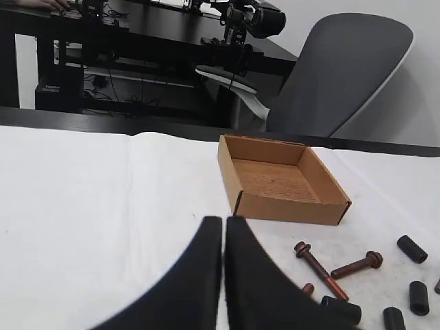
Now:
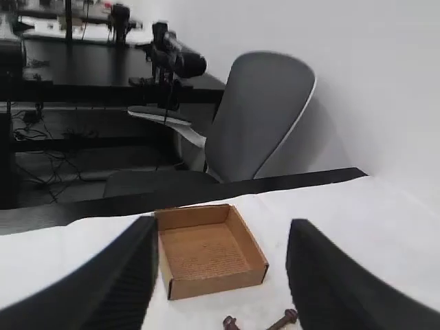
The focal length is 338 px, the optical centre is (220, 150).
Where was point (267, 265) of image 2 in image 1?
[349, 202]
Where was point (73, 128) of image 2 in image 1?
[138, 95]
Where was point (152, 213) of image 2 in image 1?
[222, 137]
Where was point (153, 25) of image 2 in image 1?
out of view
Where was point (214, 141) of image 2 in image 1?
[281, 110]
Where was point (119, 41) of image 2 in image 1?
[194, 7]
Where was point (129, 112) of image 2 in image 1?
[197, 70]
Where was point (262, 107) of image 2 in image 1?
[342, 71]
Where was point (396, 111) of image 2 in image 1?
out of view
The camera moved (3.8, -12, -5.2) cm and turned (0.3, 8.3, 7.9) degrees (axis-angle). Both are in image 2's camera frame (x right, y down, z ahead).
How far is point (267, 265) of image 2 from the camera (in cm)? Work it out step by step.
Match in image 1: (349, 202)
Lens distortion: small
Without the rotation = (349, 202) rotated by (-0.3, -8.3, -7.9) degrees = (301, 187)
Shift in y = 187 - 265 = -78 px
Pixels from centre = 187 - 150 = 37 px
Depth = (focal length * move down - pixels from centre * move ahead) / shift = (338 * (-12) - 37 * (-5.2)) / (-78) = (-4056 - (-192.4)) / (-78) = -3863.6 / (-78) = 49.5 cm
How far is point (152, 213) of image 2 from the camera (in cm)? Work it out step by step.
Match in image 1: (222, 137)
Lens distortion: small
Without the rotation = (222, 137) rotated by (-0.3, -8.3, -7.9) degrees = (171, 142)
Shift in y = 142 - 213 = -71 px
Pixels from centre = 142 - 150 = -8 px
Depth = (focal length * move down - pixels from centre * move ahead) / shift = (338 * (-12) - (-8) * (-5.2)) / (-71) = (-4056 - 41.6) / (-71) = -4097.6 / (-71) = 57.7 cm
